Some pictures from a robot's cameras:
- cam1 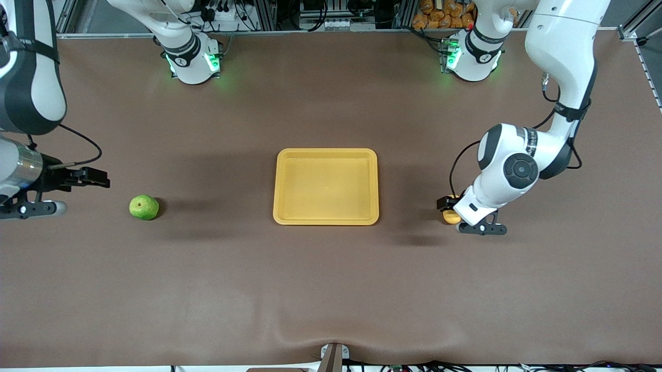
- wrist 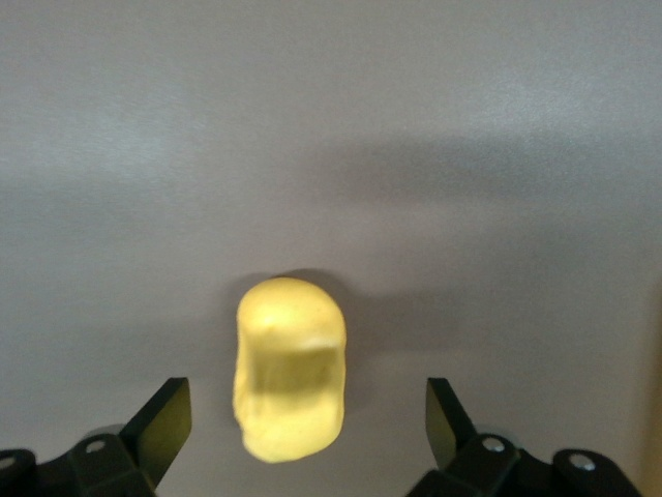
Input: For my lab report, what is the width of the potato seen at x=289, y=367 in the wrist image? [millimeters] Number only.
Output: 53
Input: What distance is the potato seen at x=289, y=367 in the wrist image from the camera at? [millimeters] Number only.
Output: 182
